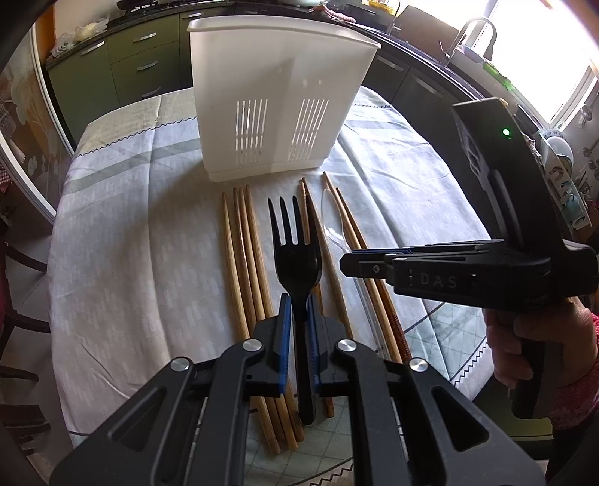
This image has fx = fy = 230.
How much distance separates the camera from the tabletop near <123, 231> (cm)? 17.6
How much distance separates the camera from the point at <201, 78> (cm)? 11.3
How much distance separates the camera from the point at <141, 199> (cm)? 19.4
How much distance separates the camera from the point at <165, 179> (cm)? 21.0
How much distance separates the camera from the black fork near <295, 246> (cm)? 13.7
